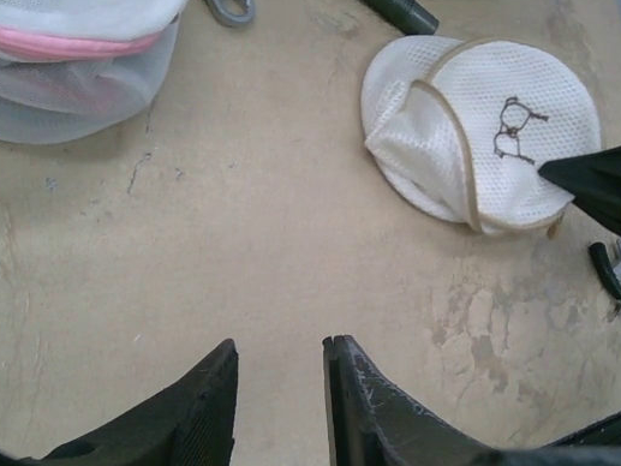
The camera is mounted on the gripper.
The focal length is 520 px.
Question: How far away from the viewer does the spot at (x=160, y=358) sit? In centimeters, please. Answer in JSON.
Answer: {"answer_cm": 27.8}

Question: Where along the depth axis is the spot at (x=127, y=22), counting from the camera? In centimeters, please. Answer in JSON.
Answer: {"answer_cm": 21.0}

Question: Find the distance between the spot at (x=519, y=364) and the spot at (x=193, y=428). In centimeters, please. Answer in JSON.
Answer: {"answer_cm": 38.2}

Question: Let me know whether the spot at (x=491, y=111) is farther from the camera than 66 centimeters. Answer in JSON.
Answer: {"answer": false}

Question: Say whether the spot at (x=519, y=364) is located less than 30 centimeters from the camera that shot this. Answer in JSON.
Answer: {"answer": false}

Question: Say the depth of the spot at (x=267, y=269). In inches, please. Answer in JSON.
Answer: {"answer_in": 12.8}

